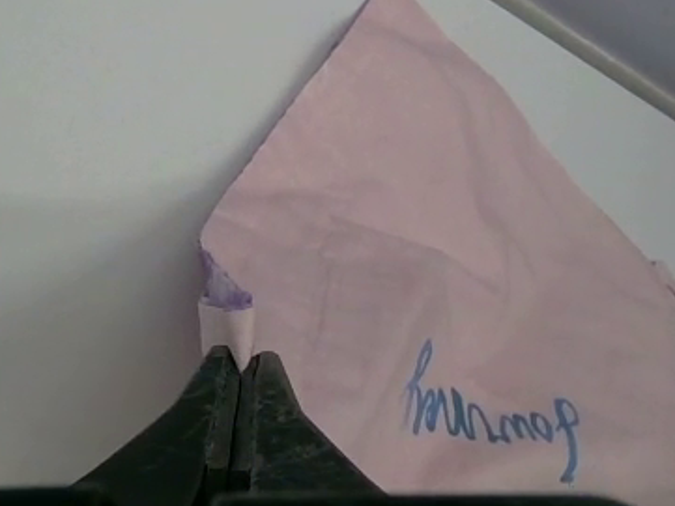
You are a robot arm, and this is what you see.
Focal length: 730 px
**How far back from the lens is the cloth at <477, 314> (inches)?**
15.9 in

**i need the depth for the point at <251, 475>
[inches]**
3.3 in

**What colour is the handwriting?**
The handwriting is blue.

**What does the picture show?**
A dark gripper is at the edge of a pink cloth with blue handwriting on it, lying on a pale surface.

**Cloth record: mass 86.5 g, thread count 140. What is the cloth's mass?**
86.5 g

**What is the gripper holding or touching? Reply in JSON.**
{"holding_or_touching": "edge of the pink cloth"}

